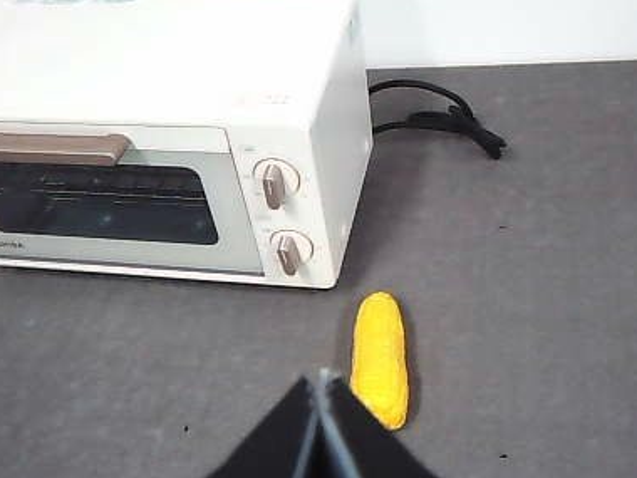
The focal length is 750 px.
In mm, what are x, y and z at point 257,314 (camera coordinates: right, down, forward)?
(-55, 68, 682)

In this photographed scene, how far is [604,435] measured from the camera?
0.558 m

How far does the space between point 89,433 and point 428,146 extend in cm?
45.4

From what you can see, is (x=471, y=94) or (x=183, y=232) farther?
(x=471, y=94)

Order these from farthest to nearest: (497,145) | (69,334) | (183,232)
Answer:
(497,145)
(69,334)
(183,232)

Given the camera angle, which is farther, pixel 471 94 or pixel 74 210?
pixel 471 94

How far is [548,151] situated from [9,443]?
0.585 m

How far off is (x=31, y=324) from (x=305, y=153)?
33.1cm

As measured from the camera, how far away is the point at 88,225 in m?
0.670

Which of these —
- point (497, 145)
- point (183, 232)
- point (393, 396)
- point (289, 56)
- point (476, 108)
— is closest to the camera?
point (393, 396)

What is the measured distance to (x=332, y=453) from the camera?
4.20 inches

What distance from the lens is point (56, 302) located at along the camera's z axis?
722mm

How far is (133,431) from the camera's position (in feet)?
1.997

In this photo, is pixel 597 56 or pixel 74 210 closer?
pixel 74 210

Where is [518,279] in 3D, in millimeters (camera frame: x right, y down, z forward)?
(180, 36, 676)

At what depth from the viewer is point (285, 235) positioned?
0.618m

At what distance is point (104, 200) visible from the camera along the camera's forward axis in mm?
641

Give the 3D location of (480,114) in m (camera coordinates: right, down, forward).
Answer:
(0.183, -0.141, 0.856)

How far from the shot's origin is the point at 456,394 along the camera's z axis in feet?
1.963

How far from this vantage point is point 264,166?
56.9cm

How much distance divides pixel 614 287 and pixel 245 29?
387 millimetres

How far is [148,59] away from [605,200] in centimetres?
44.6

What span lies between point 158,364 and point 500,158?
0.410 meters
